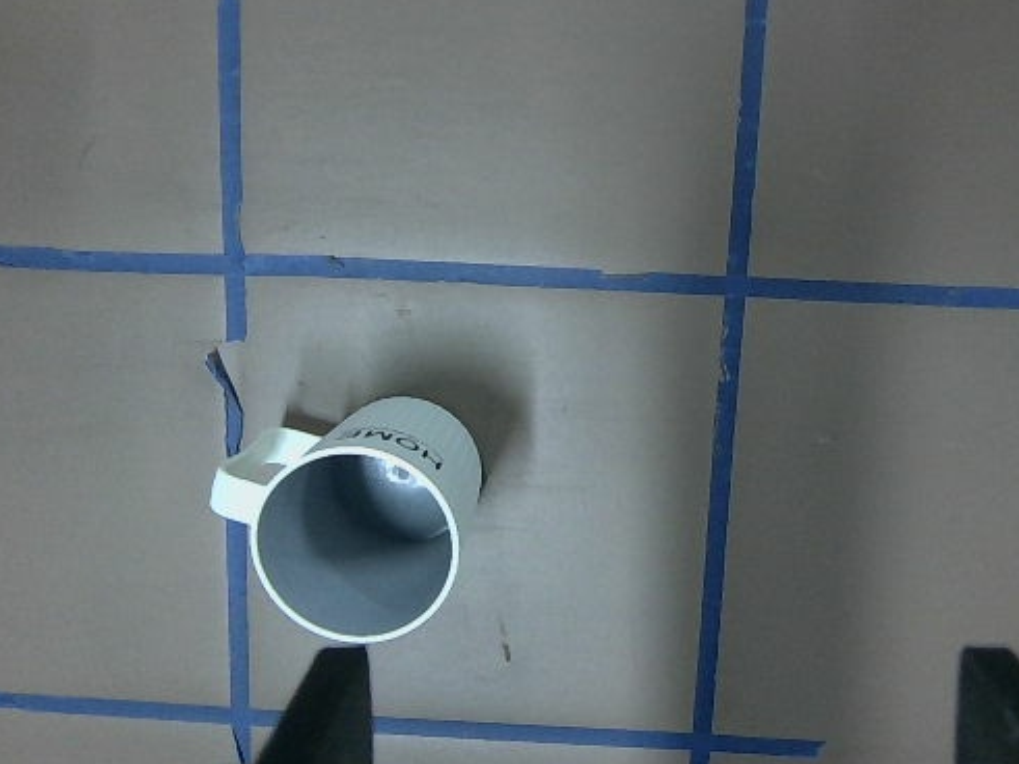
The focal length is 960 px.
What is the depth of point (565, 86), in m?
0.45
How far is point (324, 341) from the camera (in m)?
0.47
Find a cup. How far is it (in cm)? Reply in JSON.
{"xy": [357, 509], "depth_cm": 47.8}
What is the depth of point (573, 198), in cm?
45.4
